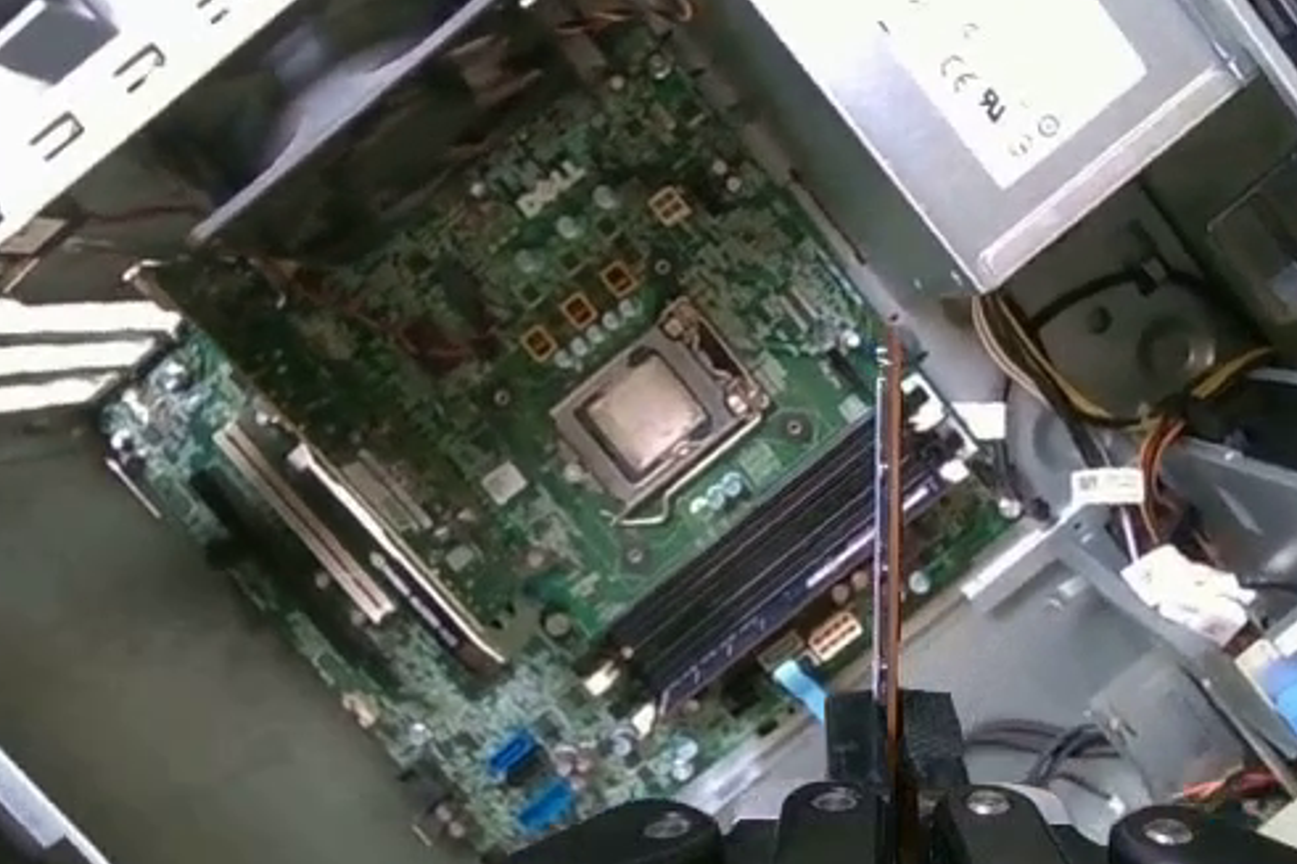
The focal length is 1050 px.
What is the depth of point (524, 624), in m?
0.347
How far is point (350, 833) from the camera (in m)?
0.344
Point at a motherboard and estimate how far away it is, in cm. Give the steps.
Position in the image: (529, 455)
Edges: (274, 622), (835, 264)
Apparent size = sqrt((835 - 274)^2 + (622 - 264)^2) = 665 px
Physical size: about 24.4 cm
Distance = focal length * physical size / apparent size = 1050 * 24.4 / 665 = 38.5 cm
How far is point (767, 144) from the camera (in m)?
0.377
